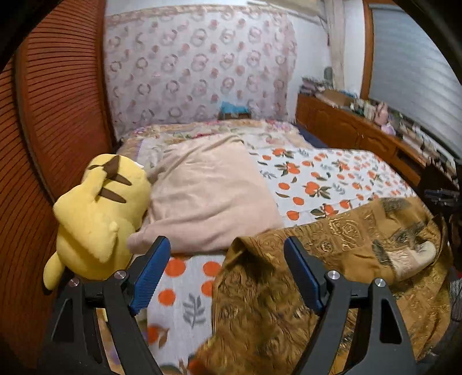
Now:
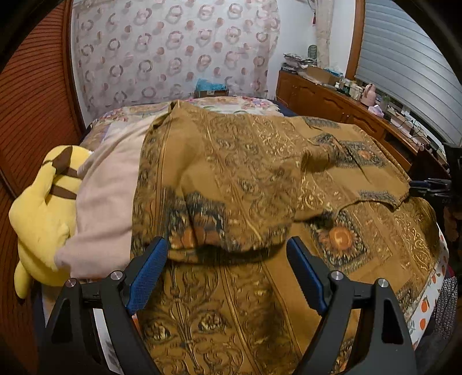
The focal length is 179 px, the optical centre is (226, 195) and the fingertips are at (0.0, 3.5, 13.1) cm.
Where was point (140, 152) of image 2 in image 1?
[209, 163]
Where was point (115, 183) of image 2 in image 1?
[191, 184]
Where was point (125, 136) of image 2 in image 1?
[193, 150]
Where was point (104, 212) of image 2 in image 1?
[184, 204]
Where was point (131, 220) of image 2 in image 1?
[212, 210]
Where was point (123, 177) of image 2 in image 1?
[197, 181]
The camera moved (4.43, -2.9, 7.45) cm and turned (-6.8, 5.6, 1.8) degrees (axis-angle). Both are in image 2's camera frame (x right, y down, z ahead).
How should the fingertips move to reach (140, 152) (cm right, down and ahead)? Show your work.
Match in image 1: (209, 163)
Lens distortion: too large to triangulate
Depth ≈ 18.5 cm
Right of the camera ≈ -9.9 cm
Down from the camera ≈ -4.9 cm
From the fingertips = (right, down, depth) − fingertips = (-9.9, -4.9, 18.5) − (0.0, 3.5, 13.1) = (-9.9, -8.4, 5.4) cm
Is that point where the fingertips would close? no
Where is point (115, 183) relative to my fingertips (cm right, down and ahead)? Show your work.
Match in image 1: (191, 184)
Lens distortion: too large to triangulate
Depth ≈ 16.2 cm
Right of the camera ≈ -11.7 cm
Down from the camera ≈ -1.2 cm
From the fingertips = (right, down, depth) − fingertips = (-11.7, -1.2, 16.2) − (0.0, 3.5, 13.1) = (-11.7, -4.7, 3.1) cm
Is that point where the fingertips would close? no
